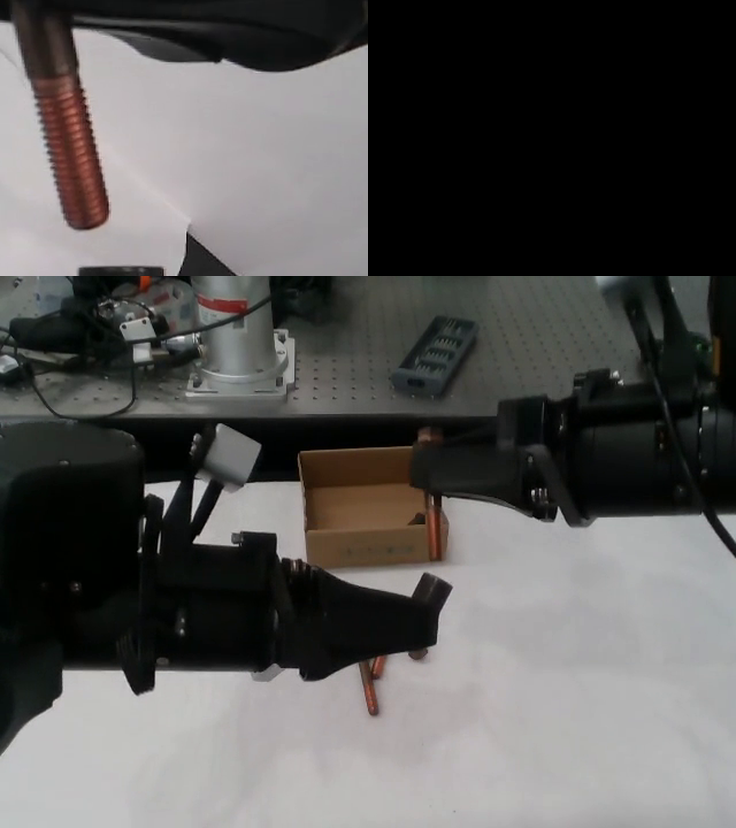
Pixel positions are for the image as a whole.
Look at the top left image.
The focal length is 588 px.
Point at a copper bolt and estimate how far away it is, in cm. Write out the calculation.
Location: (70, 141)
Edge pixels: (39, 11), (86, 228)
Size in pixels = √((86 − 39)² + (228 − 11)²) = 222 px
True size ≈ 4.4 cm
Depth = focal length × true size / size in pixels = 588 × 4.4 / 222 = 11.7 cm
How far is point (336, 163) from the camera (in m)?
0.645
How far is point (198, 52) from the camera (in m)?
0.139
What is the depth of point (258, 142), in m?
0.666
